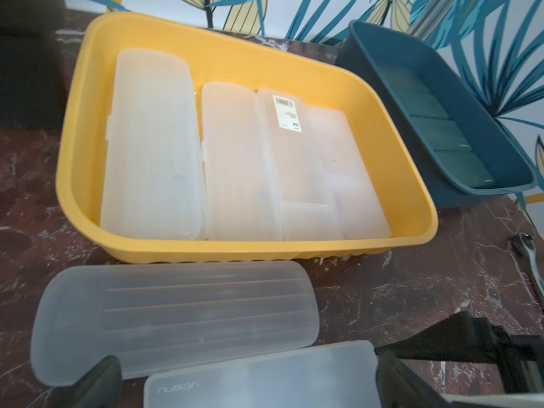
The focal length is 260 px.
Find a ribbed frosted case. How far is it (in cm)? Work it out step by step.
Pixel: (174, 311)
Endpoints: (32, 330), (315, 299)
Apparent span = √((315 − 32)² + (330 − 299)²) = 285 px
Actual span ≈ 21.9 cm
Depth = focal length × actual span ÷ apparent span = 260 × 21.9 ÷ 285 = 20.0 cm
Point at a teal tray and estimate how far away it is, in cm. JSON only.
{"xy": [503, 155], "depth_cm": 45.0}
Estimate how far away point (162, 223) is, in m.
0.20
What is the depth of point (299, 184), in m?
0.29
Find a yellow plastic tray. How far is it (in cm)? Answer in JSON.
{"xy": [78, 148], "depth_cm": 18.5}
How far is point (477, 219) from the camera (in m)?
0.44
